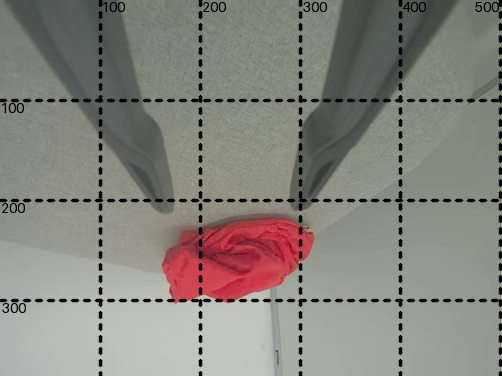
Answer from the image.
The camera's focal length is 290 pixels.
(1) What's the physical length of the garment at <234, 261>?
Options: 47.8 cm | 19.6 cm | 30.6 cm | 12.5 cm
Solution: 19.6 cm
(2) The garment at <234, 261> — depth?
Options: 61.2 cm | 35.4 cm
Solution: 35.4 cm
